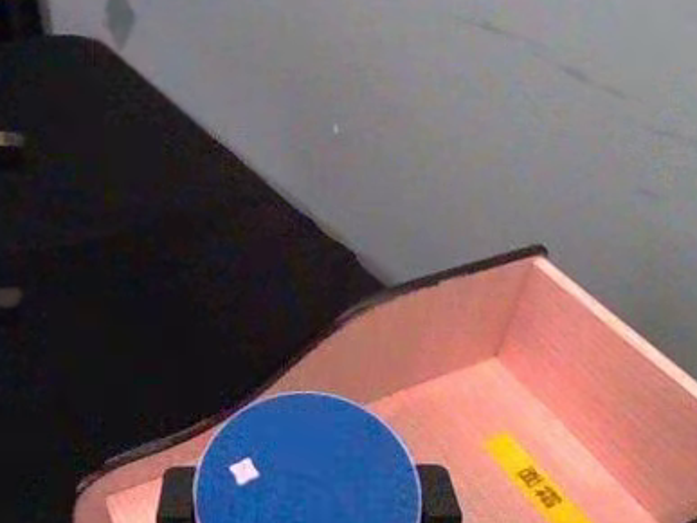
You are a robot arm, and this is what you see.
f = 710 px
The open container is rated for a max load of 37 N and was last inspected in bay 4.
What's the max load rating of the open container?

The open container is rated for a max load of 37 N.

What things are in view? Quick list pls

A pinkish open box, a yellow label with dark print, a round blue disc with a white mark, a black area and a grey surface.

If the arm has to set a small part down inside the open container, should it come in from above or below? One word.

Above

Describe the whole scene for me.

An open, pinkish box with a dark rim sits at the lower right, with a yellow label on its inside bottom. A round blue disc with a small white mark is in front of the camera at the bottom edge. Behind them are a large black area on the left and a plain grey surface at the upper right.

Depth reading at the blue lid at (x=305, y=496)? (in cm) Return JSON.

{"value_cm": 14.6}

